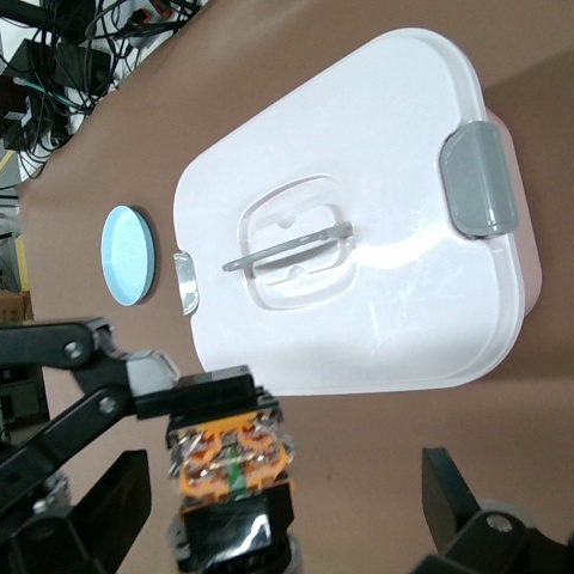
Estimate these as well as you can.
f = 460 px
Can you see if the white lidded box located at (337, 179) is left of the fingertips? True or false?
False.
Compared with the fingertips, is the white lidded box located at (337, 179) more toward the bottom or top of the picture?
Top.
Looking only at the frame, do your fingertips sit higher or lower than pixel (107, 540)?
Higher.
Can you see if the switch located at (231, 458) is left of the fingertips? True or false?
True.
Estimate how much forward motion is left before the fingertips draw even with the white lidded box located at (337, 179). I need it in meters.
About 0.186 m.
